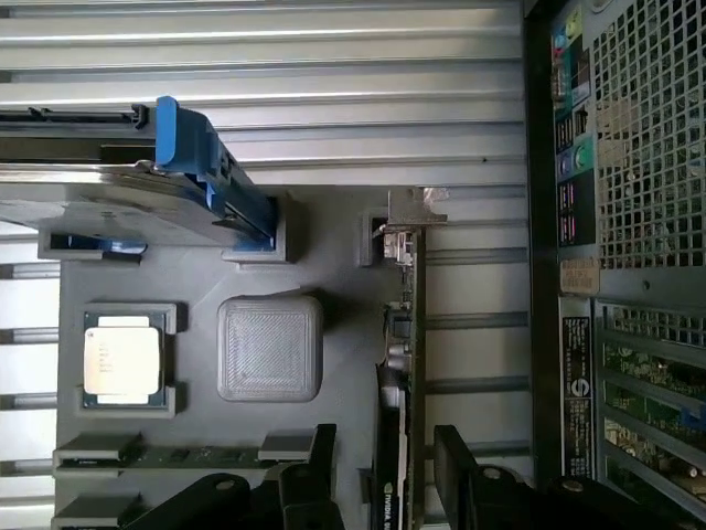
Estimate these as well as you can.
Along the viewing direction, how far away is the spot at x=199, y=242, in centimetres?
24
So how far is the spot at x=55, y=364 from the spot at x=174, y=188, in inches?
8
